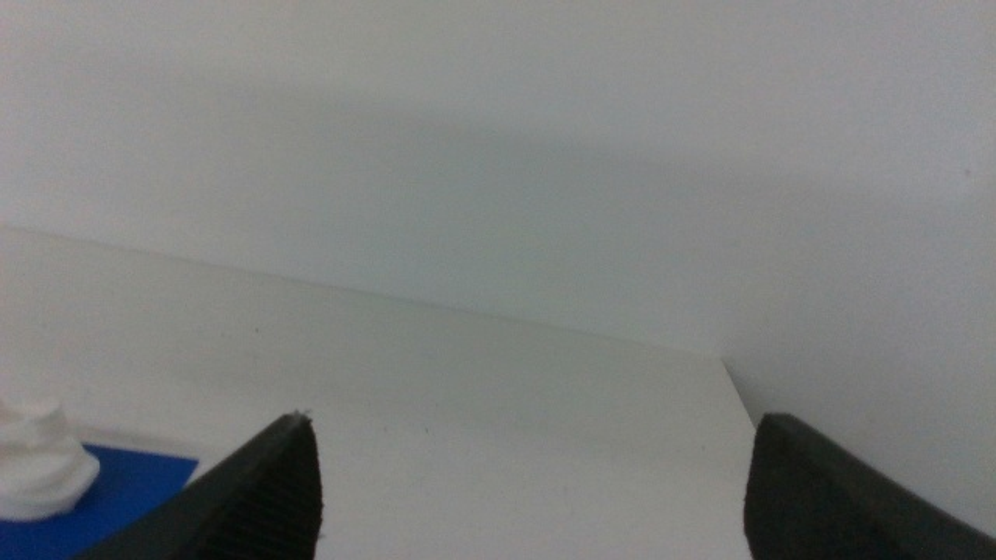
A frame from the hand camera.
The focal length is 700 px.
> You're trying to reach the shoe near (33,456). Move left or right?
left
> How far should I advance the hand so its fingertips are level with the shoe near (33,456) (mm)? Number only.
191
